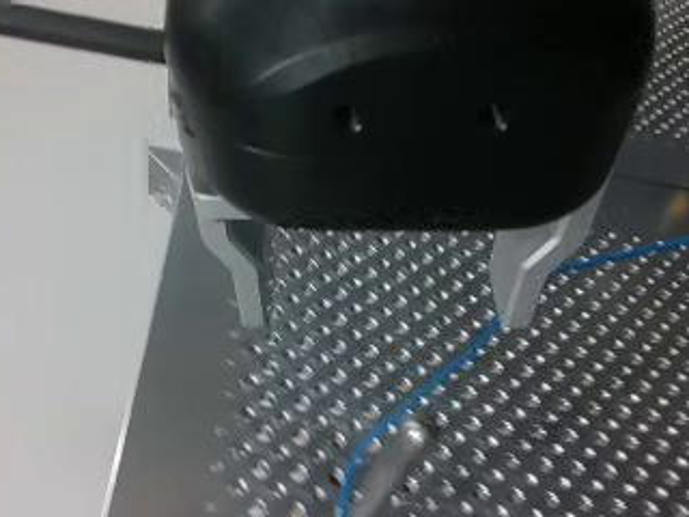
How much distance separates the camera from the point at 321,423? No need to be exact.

About 37 cm.

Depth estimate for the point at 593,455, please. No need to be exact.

About 39 cm.

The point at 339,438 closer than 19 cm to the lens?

No.

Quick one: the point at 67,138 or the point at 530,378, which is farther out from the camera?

The point at 67,138.

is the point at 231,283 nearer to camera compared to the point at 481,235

Yes.

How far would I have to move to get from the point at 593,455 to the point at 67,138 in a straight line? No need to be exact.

About 42 cm.

